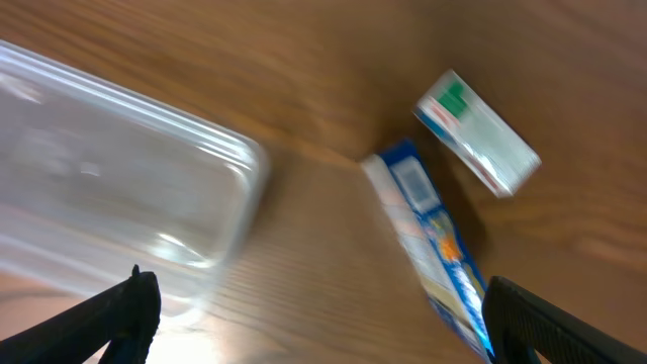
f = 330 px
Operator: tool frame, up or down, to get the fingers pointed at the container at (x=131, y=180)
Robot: down
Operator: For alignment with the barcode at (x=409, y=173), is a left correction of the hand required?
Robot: No
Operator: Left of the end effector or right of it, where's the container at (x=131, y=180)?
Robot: left
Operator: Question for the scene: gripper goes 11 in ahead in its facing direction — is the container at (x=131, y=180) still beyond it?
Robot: No
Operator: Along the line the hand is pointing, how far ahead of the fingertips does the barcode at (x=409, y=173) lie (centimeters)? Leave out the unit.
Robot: 13.7
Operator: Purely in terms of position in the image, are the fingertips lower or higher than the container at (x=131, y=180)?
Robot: Lower
